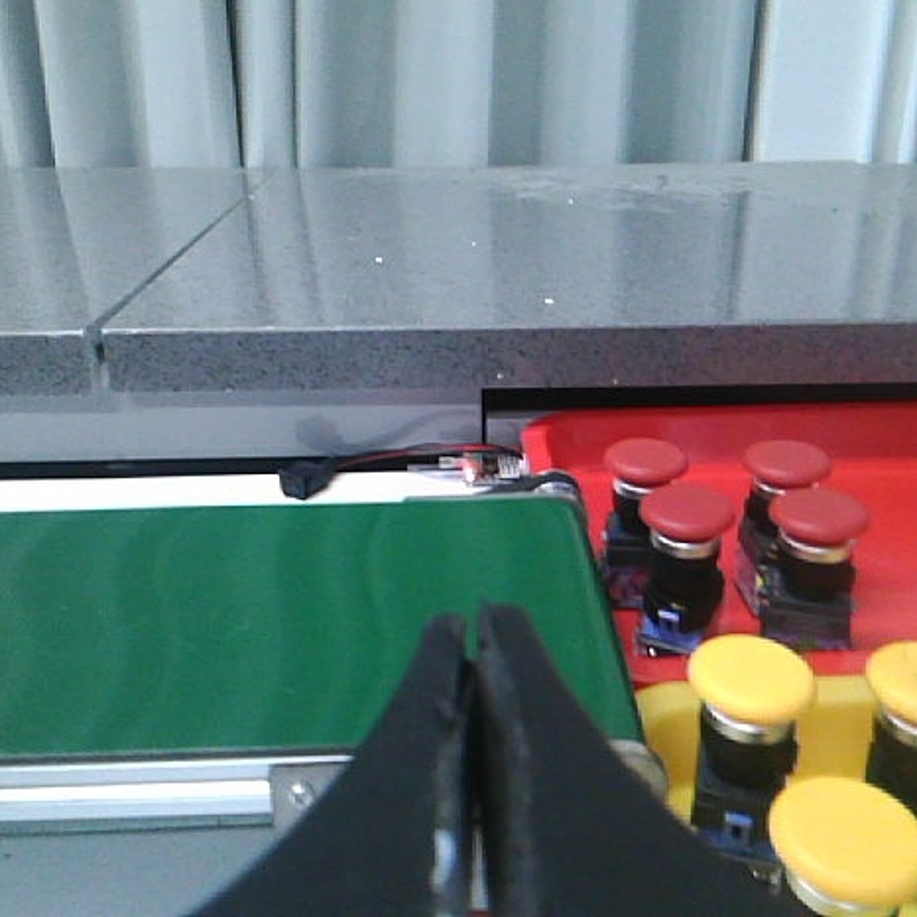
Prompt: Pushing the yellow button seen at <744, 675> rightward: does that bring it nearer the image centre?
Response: No

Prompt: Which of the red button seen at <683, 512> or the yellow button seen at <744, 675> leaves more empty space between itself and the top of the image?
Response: The yellow button

